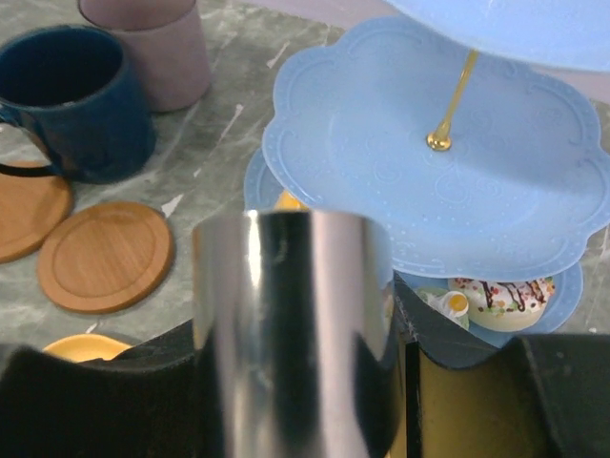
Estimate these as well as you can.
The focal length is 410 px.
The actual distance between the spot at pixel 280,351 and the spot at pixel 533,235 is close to 17.3 centimetres.
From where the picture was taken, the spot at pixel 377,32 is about 27.2 centimetres away.
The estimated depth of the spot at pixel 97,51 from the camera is 33.0 centimetres.
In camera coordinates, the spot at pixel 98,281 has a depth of 29.9 centimetres.
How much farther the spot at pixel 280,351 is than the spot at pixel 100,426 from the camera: 2.3 centimetres.
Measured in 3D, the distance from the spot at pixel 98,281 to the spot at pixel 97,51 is 17.5 centimetres.
